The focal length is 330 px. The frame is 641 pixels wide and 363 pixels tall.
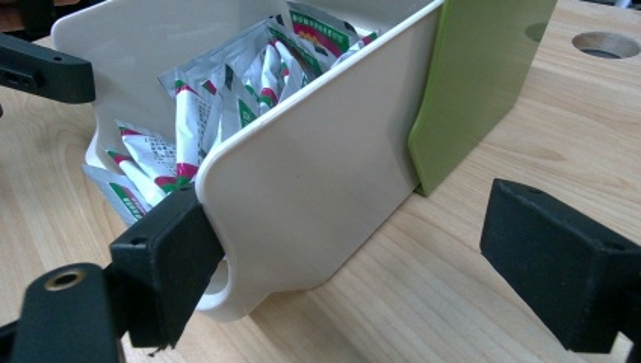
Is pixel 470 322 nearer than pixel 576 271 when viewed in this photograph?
No

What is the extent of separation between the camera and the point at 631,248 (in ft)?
0.203

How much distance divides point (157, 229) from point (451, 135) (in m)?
0.152

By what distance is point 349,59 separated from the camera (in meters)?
0.088

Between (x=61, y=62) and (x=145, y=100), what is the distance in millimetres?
43

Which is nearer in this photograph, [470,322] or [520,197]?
[520,197]

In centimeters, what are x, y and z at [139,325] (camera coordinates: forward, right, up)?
(6.6, -3.6, -2.9)

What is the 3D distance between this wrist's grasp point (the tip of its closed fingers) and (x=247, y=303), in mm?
48

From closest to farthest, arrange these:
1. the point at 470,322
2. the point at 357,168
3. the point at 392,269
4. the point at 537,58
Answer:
the point at 357,168 → the point at 470,322 → the point at 392,269 → the point at 537,58

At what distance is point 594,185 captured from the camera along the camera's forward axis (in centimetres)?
19.3

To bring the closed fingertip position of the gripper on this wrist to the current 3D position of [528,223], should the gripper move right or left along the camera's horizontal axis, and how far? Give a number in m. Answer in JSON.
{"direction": "right", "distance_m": 0.042}

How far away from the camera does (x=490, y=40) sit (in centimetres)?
14.8

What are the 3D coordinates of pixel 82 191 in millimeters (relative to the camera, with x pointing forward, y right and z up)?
(234, -170, -6)

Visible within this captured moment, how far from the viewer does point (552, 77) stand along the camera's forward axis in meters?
0.267

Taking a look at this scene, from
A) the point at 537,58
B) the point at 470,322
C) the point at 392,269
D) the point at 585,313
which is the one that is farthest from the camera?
the point at 537,58

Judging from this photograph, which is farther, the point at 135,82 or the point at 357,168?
the point at 135,82

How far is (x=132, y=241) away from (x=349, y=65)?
0.065m

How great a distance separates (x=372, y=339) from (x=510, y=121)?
184 millimetres

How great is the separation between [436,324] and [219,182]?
127mm

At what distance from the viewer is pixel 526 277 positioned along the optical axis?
0.081 m

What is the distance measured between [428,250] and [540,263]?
4.02 inches

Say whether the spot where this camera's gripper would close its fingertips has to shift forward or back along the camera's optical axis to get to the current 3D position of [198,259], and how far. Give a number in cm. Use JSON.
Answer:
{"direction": "back", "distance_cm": 3.4}

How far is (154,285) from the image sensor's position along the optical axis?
6.3 cm

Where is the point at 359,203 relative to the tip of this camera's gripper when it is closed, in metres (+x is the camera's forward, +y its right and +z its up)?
(0.038, 0.009, -0.001)

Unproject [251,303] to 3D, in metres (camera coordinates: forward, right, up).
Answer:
(0.117, -0.024, -0.043)

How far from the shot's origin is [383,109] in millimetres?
124

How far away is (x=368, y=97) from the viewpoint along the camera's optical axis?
0.097 meters
